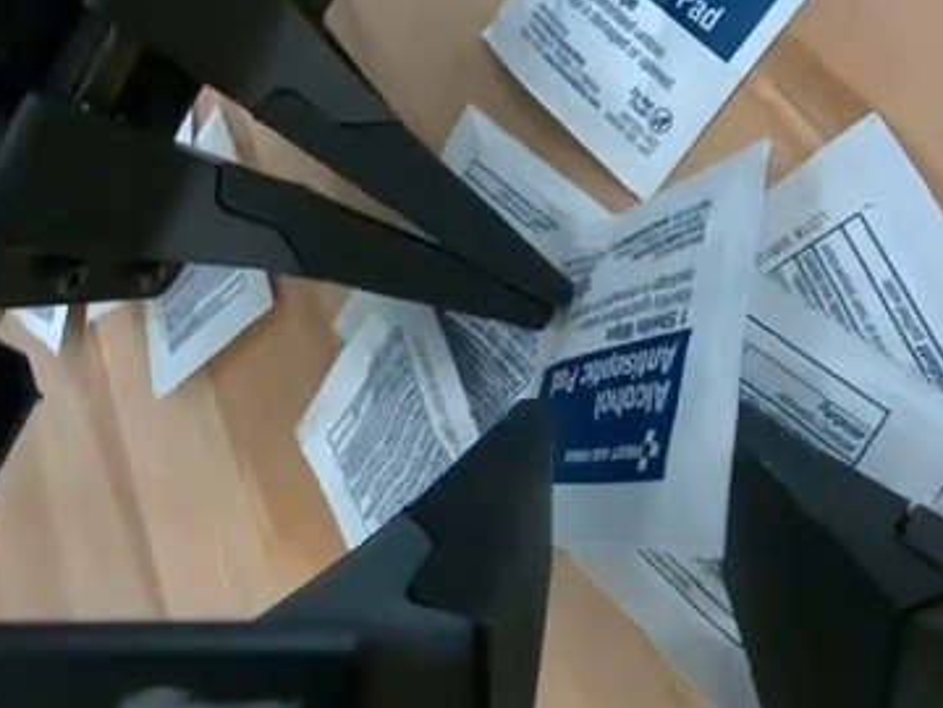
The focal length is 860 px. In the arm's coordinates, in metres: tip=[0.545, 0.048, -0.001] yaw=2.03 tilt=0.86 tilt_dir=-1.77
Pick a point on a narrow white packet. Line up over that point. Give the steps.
Narrow white packet: pixel (218, 300)
Where the gripper would land: (650, 450)
Error right in the picture ≈ -0.118 m
Error up in the picture ≈ 0.029 m
Picture right, in the arm's axes = (cos(yaw), sin(yaw)) = (cos(2.03), sin(2.03)) = (-0.443, 0.896)
Picture up, in the arm's axes = (-sin(yaw), cos(yaw)) = (-0.896, -0.443)
Move = error right · picture right + error up · picture up = -0.118 · (-0.443, 0.896) + 0.029 · (-0.896, -0.443) = (0.026, -0.119) m
Goal = tip + move = (0.545, 0.048) + (0.026, -0.119) = (0.571, -0.071) m
Distance to move = √(0.026² + (-0.119)²) = 0.122 m
Lined up before moving (within 0.02 m)? 0.122 ≥ 0.02, so no
